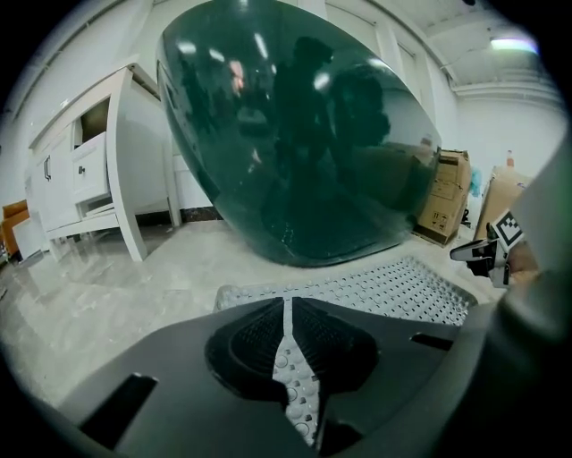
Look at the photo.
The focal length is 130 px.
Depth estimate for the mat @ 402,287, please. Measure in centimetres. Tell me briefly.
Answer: The distance from the camera to the mat @ 402,287 is 28.8 centimetres.
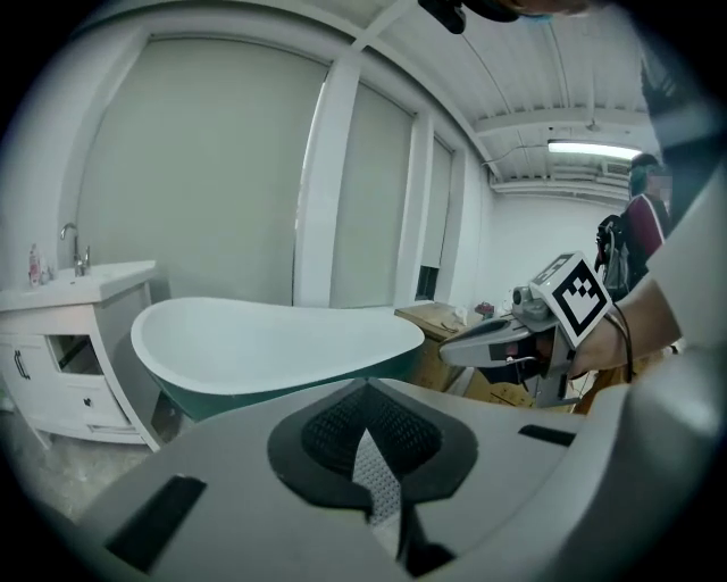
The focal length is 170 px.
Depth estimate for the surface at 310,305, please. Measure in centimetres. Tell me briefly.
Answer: The distance from the camera to the surface at 310,305 is 110.5 centimetres.
